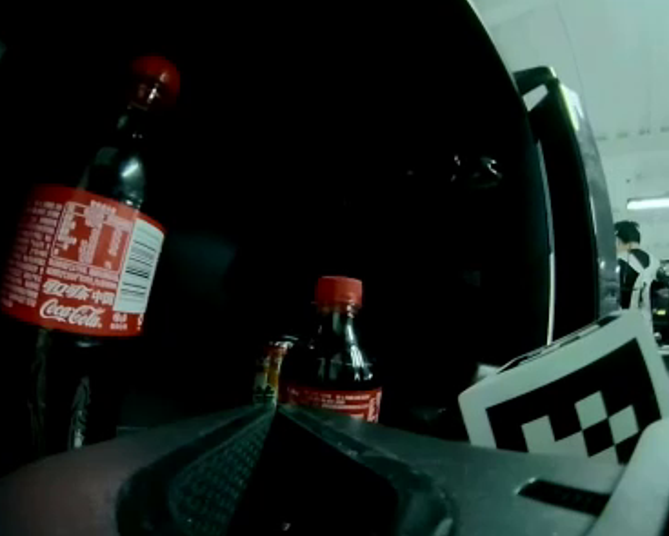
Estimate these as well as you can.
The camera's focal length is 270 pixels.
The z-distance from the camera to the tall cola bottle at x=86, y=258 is 67 mm.
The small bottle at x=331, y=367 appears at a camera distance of 147 mm.
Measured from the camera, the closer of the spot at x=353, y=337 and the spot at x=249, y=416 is the spot at x=249, y=416.
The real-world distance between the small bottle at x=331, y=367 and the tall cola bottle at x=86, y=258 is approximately 127 mm.
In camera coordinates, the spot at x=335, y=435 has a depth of 83 mm.
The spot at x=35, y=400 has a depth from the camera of 53 mm.
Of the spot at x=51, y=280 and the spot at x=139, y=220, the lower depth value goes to the spot at x=51, y=280.
